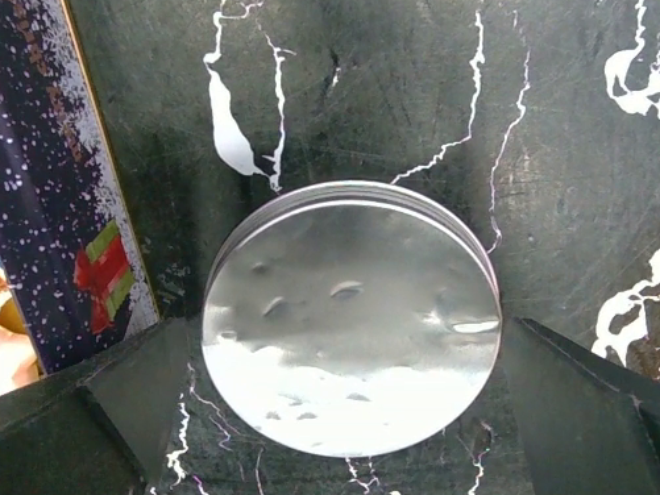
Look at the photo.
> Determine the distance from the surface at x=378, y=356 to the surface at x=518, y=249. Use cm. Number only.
4.9
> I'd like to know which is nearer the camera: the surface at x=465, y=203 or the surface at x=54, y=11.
surface at x=54, y=11
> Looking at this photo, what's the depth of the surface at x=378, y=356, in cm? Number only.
15.9
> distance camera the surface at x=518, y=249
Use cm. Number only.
15.7
